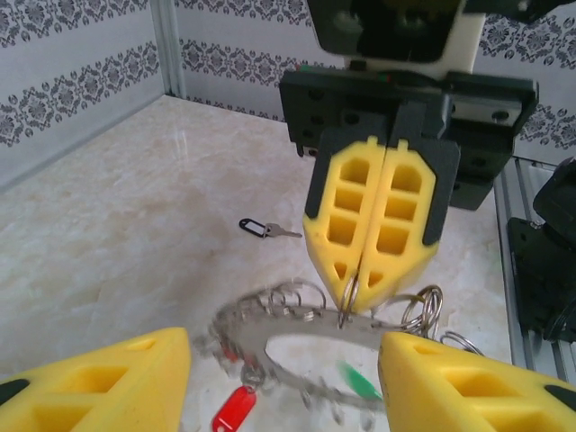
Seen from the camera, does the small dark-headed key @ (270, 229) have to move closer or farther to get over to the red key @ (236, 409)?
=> closer
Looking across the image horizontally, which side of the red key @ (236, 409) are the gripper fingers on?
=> right
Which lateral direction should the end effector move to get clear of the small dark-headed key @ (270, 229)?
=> right
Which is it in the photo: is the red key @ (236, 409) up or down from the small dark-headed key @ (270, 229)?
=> down
